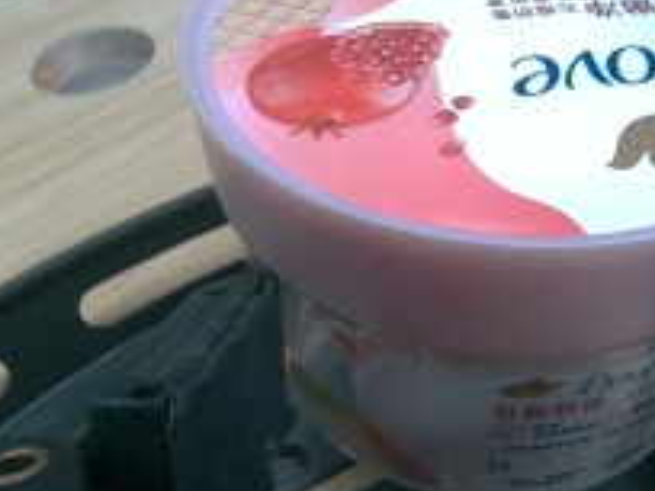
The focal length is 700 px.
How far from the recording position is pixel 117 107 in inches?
11.26

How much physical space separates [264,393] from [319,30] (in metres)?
0.046

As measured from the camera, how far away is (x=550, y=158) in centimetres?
7.2

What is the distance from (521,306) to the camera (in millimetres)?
69

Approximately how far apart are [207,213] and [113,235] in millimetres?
22

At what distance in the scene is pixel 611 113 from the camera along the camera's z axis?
0.075 meters

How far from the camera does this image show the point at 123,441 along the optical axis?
7.0cm

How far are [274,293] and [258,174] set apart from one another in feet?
0.068

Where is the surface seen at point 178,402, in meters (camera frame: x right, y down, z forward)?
(-0.014, 0.015, 0.070)

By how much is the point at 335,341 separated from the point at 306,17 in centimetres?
4.1

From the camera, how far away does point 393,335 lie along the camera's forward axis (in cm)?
7.9

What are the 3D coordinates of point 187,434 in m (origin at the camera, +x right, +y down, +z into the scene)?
(-0.013, 0.019, 0.071)

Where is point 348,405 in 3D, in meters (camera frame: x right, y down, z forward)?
(0.003, 0.023, 0.100)

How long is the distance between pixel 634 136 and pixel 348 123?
0.103ft

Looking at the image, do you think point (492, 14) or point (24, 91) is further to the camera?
point (24, 91)

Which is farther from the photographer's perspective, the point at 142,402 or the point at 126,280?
the point at 126,280

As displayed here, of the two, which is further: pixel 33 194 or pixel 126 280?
pixel 33 194

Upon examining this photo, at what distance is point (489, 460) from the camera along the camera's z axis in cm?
9.6

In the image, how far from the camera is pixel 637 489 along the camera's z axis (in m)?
0.147

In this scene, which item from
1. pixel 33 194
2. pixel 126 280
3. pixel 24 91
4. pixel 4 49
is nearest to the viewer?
pixel 126 280

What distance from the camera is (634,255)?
63mm

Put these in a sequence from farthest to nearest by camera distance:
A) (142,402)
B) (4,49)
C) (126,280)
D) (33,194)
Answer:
1. (4,49)
2. (33,194)
3. (126,280)
4. (142,402)
